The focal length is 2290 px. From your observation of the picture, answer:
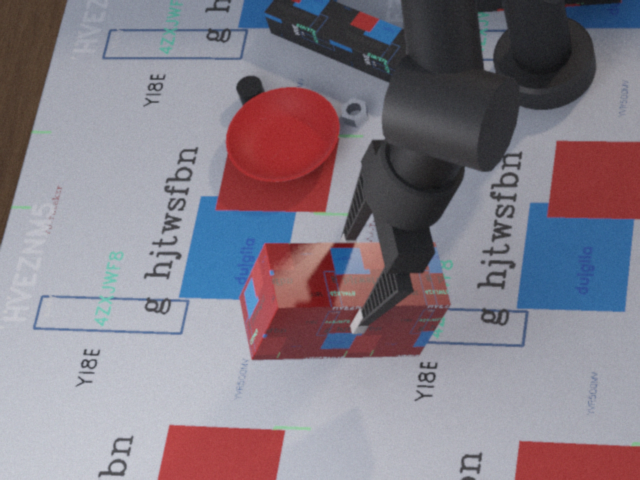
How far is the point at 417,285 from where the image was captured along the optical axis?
6.838 ft

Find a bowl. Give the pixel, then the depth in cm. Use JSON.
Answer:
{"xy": [282, 134], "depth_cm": 241.1}

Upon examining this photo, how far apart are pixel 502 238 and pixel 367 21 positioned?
299 millimetres

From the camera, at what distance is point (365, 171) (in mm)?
2004

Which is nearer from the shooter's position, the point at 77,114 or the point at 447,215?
the point at 447,215

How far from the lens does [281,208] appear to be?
2364mm

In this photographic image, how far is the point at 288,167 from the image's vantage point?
238.6 cm

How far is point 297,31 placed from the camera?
8.050 ft

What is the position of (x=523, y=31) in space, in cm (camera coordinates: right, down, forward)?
(20.4, -20.9, 229.3)

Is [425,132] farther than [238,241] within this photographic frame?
No

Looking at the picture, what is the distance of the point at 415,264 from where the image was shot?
1.953 meters

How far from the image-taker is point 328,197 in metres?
2.360

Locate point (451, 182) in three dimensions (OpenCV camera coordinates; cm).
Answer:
(11.0, -4.8, 191.5)

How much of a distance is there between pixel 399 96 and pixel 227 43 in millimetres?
686

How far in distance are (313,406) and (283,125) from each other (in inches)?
13.50

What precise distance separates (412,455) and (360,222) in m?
0.251

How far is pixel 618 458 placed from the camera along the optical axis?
2130 mm

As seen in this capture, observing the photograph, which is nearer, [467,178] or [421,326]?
[421,326]

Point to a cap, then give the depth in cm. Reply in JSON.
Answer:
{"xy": [249, 88], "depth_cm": 242.8}
